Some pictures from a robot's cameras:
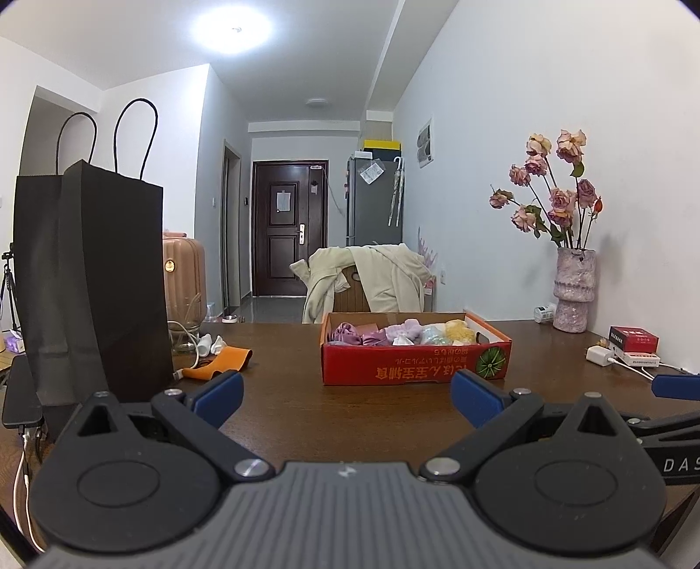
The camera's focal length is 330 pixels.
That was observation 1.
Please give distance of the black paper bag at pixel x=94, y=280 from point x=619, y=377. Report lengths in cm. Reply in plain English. Best guess: 83.3 centimetres.
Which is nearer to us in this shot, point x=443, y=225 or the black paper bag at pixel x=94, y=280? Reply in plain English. The black paper bag at pixel x=94, y=280, I think.
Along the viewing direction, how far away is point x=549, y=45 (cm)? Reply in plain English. Maybe 74.7 centimetres.
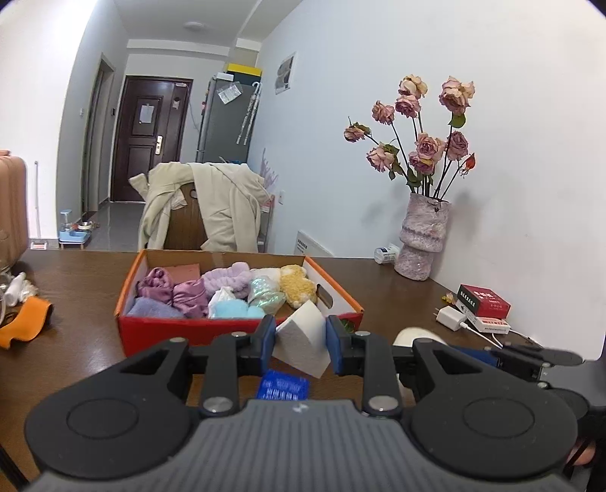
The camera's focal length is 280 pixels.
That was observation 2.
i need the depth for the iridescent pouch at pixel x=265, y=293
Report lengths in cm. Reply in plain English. Looks like 44.5 centimetres.
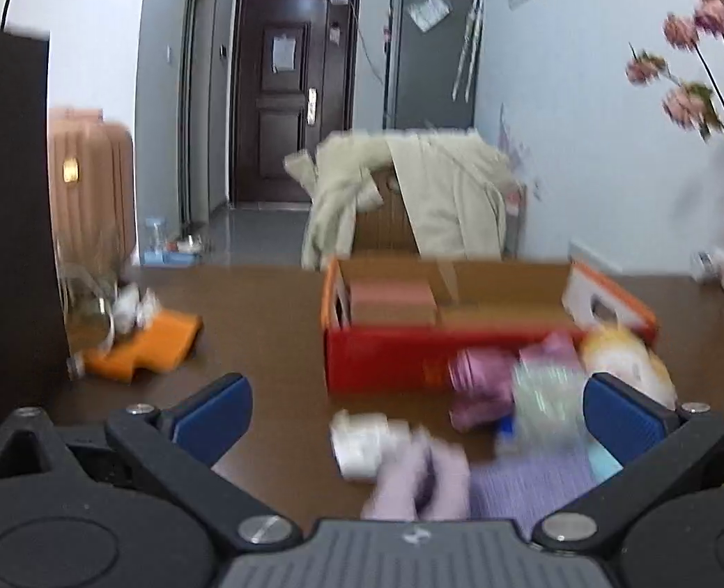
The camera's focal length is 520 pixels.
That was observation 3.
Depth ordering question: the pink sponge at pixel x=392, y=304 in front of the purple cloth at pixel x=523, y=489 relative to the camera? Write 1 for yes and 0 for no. 0
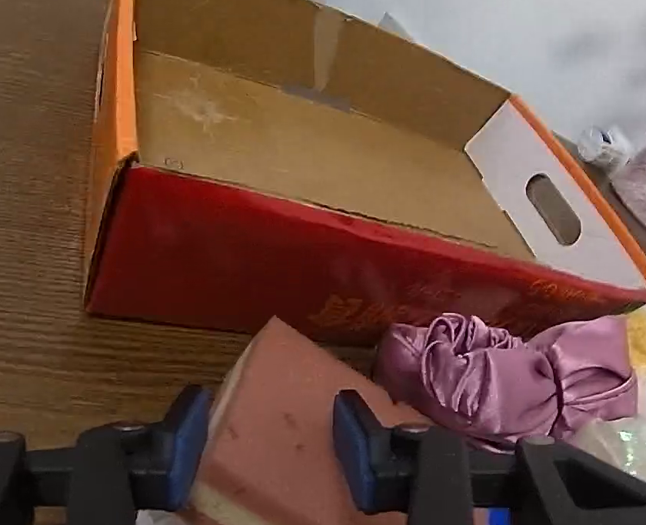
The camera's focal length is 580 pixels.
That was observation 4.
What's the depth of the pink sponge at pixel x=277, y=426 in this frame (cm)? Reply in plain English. Roughly 14.0 centimetres.
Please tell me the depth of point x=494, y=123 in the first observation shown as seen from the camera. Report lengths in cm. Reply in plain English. The depth is 129.2 centimetres.
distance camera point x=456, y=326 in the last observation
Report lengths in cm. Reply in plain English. Somewhere near 19.5 centimetres.
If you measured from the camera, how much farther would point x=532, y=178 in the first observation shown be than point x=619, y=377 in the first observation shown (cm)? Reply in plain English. That's about 59.3 centimetres.
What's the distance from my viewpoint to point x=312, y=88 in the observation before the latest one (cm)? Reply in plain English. About 456.2 centimetres from the camera.
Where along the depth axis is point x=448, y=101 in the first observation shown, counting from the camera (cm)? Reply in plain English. It's 182.0 centimetres away.
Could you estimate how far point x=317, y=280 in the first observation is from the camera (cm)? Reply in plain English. 135.7 centimetres or so.
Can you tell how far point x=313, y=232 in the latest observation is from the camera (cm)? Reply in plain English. Close to 18.8 centimetres.
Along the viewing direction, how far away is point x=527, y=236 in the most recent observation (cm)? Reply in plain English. It's about 41.4 centimetres away.
